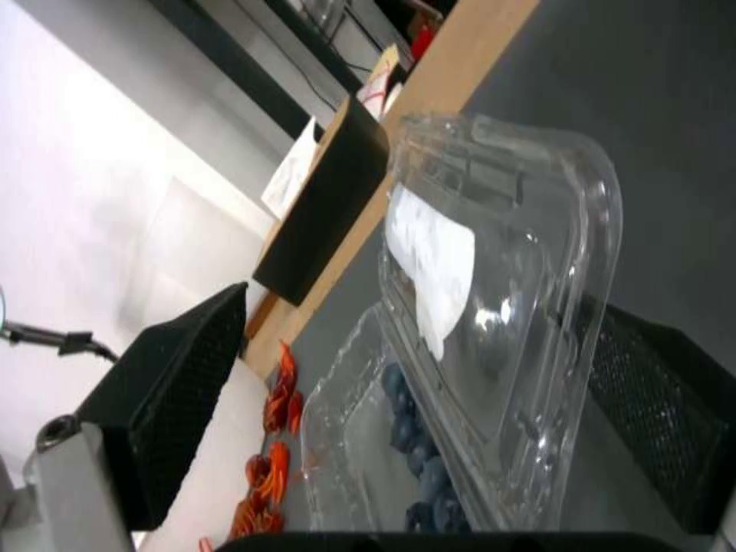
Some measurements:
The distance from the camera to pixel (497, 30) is 0.387 m.
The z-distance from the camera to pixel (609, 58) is 0.237 m.
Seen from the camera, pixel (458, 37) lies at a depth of 0.469 m.
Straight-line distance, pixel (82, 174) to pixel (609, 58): 0.746 m.
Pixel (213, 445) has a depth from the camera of 0.404 m.
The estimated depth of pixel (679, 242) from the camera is 0.159 m.
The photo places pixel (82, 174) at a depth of 0.624 m.
